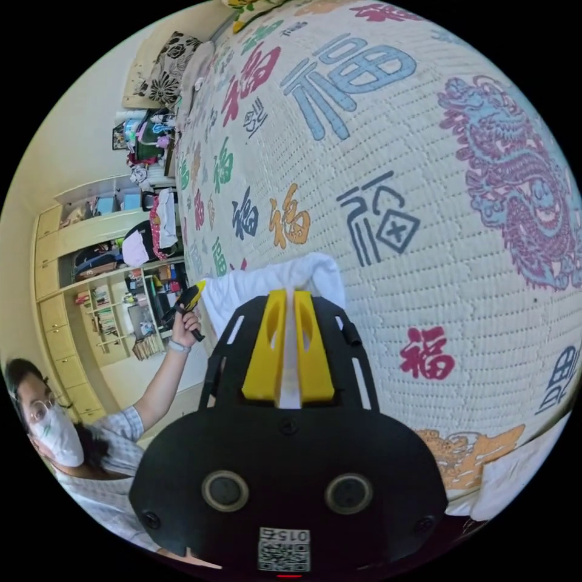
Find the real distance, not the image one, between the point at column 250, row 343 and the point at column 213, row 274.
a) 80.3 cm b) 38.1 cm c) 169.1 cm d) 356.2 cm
b
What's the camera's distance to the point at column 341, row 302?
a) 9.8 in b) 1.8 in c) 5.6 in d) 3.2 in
c
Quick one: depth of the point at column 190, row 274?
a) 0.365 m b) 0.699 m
b
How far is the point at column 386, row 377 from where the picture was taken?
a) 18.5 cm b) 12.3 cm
b
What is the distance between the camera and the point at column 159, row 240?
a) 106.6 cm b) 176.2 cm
a
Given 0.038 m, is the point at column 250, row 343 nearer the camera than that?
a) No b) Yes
a
